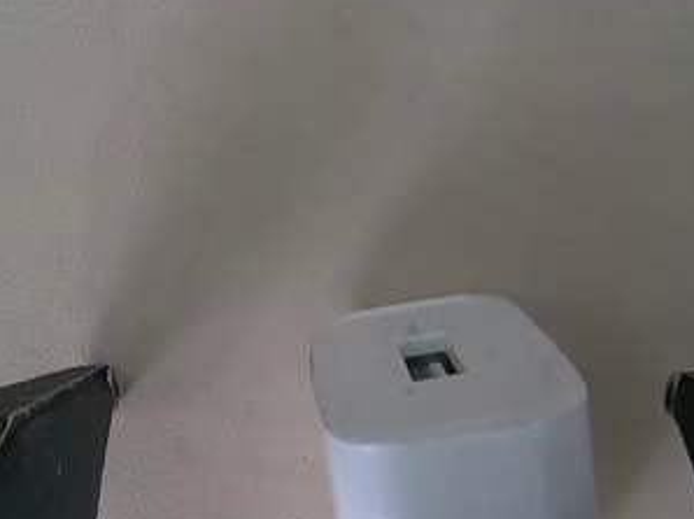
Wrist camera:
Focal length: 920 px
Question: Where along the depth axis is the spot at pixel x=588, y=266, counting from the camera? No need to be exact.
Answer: About 11 centimetres.

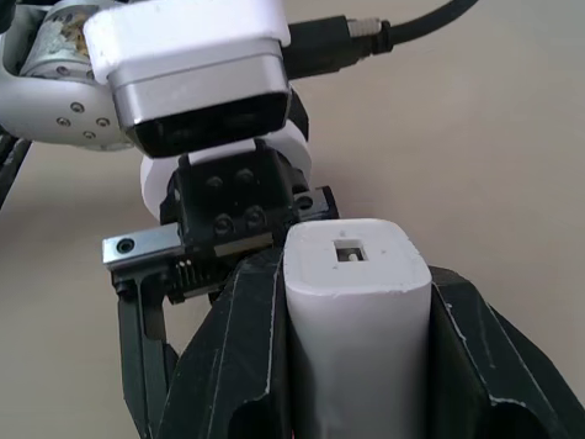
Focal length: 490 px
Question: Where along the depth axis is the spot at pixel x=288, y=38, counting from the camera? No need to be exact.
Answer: About 11 centimetres.

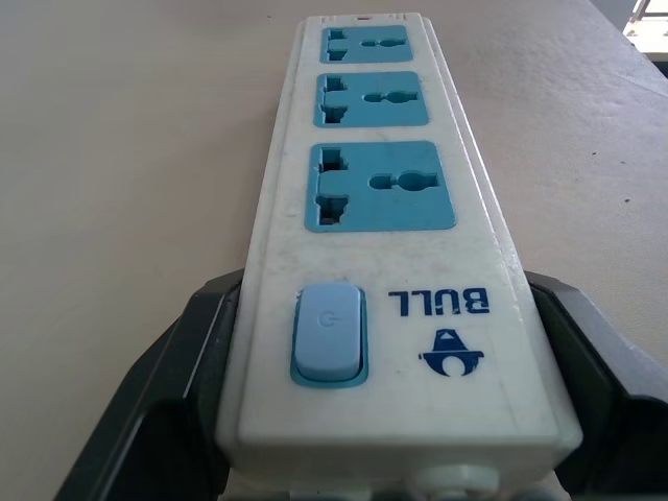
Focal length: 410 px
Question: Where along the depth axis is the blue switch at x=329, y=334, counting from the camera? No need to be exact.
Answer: About 7 centimetres.

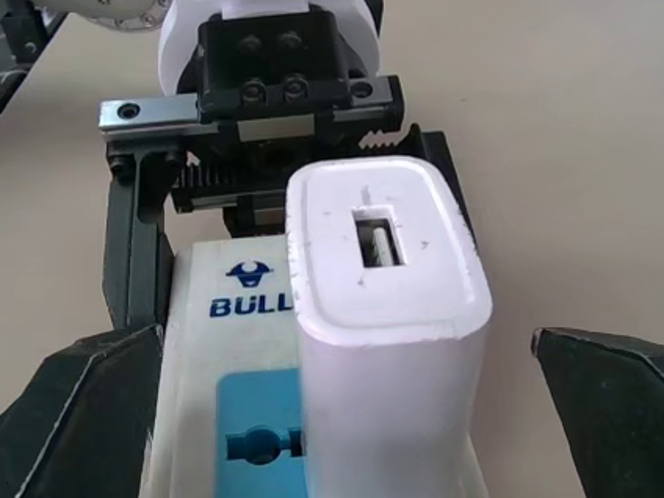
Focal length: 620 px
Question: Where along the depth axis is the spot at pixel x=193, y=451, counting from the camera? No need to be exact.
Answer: About 11 centimetres.

